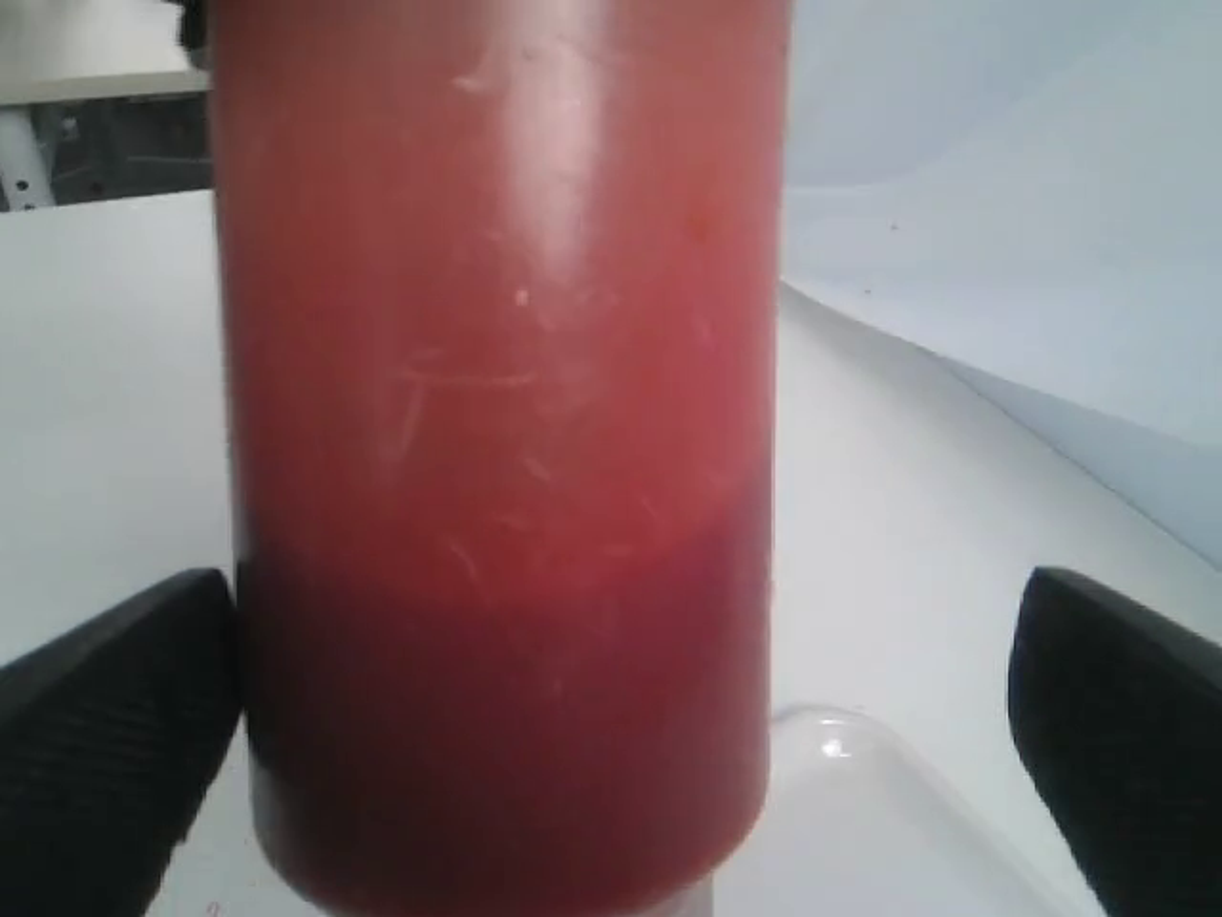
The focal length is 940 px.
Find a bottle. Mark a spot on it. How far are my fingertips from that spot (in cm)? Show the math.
Where the fingertips would meet: pixel (621, 687), depth ≈ 12.0 cm
Bottle: pixel (499, 383), depth ≈ 8.8 cm
Forward = object depth − fingertip depth = 8.8 − 12.0 = -3.2 cm
Right of the fingertips ≈ -1.2 cm
Down from the fingertips ≈ -3.7 cm
Total distance = √(forward² + right² + down²) = √((-3.2)² + (-1.2)² + (-3.7)²) = 5.0 cm
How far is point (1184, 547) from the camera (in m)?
0.463
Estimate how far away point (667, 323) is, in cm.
9.2
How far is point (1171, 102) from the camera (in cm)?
38.4
